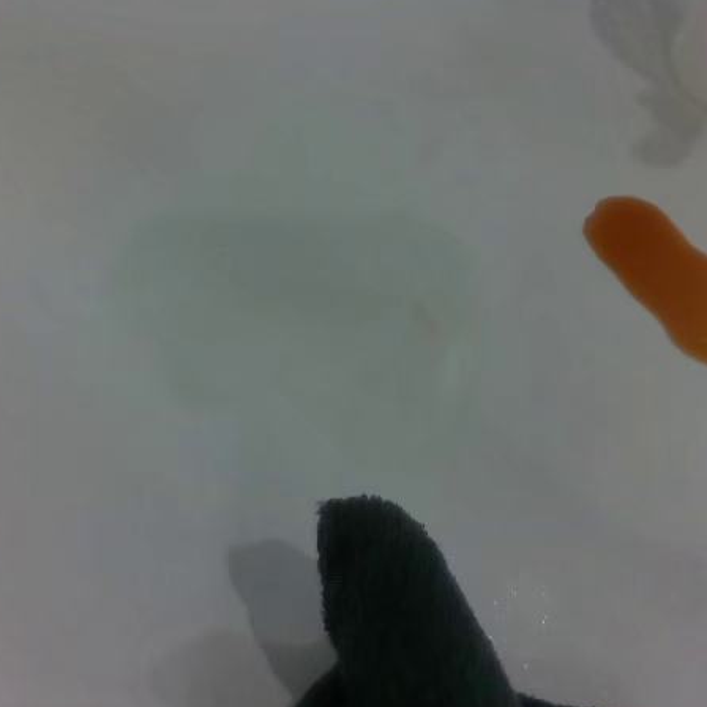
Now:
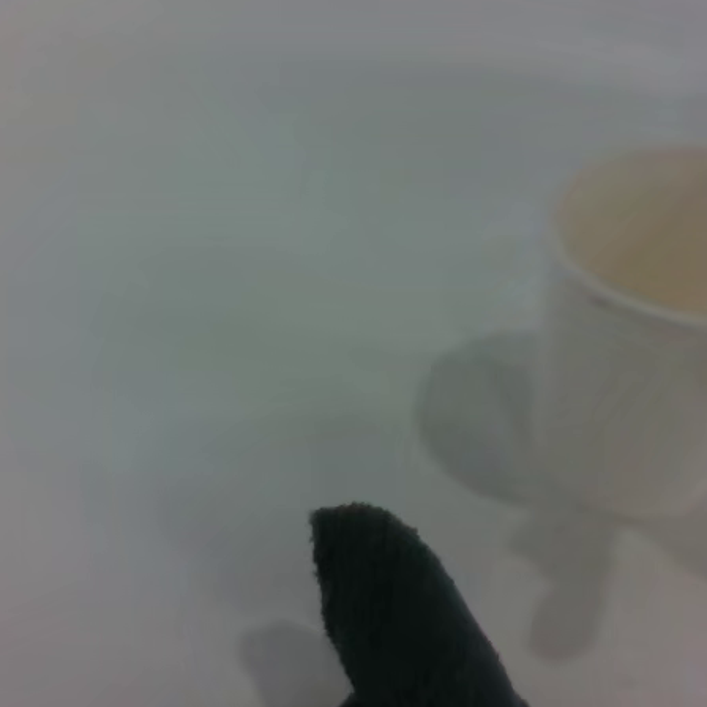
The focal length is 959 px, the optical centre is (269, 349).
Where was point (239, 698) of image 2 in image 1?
[407, 111]
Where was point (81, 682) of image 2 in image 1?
[301, 63]
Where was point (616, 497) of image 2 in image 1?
out of view
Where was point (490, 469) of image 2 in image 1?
[620, 57]
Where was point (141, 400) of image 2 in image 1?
out of view
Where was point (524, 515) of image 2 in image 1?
[636, 90]
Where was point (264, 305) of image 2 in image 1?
out of view
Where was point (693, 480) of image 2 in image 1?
out of view
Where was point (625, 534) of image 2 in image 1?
[703, 125]
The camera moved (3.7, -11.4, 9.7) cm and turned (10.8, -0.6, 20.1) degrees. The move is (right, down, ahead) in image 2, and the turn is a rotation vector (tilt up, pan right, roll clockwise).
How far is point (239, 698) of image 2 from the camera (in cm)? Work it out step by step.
In image 1: (407, 111)
Lens distortion: small
With the camera's turn undone = (407, 111) rotated by (-10.8, 0.6, -20.1) degrees = (356, 259)
Disparity in y = 259 - 698 = -439 px
Pixels from centre = 259 - 349 = -90 px
Depth = (focal length * move down - pixels from centre * move ahead) / disparity = (959 * (-11.4) - (-90) * 9.7) / (-439) = (-10932.6 - (-873)) / (-439) = -10059.6 / (-439) = 22.9 cm
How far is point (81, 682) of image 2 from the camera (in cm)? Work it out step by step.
In image 1: (301, 63)
Lens distortion: small
With the camera's turn undone = (301, 63) rotated by (-10.8, 0.6, -20.1) degrees = (244, 252)
Disparity in y = 252 - 682 = -430 px
Pixels from centre = 252 - 349 = -97 px
Depth = (focal length * move down - pixels from centre * move ahead) / disparity = (959 * (-11.4) - (-97) * 9.7) / (-430) = (-10932.6 - (-940.9)) / (-430) = -9991.7 / (-430) = 23.2 cm
